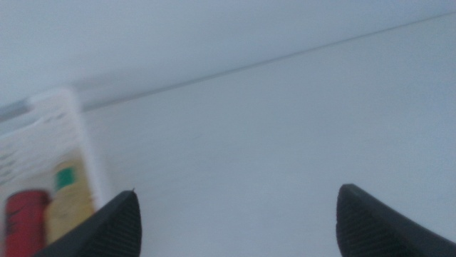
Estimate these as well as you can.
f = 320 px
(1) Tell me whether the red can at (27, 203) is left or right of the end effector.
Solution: Left.
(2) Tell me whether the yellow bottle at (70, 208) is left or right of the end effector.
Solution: Left.
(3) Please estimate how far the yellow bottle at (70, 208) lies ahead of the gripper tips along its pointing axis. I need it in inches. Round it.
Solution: Approximately 10 inches.
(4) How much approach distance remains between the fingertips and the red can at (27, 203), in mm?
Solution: Approximately 280 millimeters.
